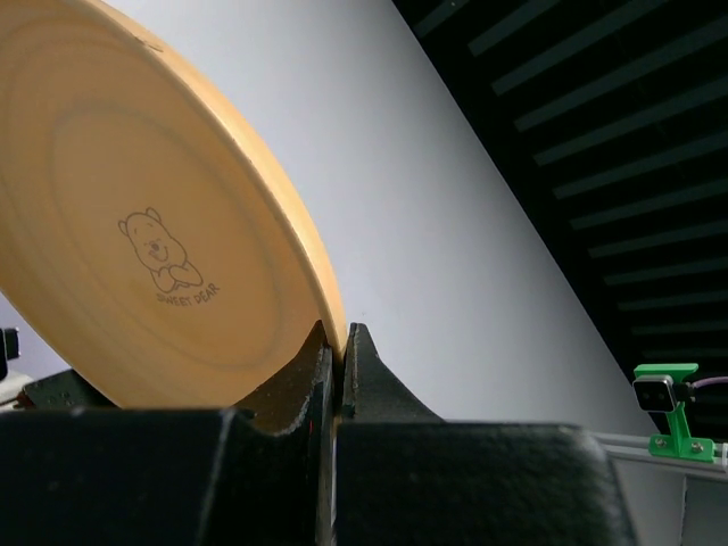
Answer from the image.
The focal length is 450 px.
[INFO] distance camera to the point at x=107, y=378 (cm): 21.5
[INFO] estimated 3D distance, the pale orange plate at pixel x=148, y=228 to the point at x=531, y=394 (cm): 155.1
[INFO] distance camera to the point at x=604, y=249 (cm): 169.5
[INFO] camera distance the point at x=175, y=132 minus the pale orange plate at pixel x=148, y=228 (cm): -3.2
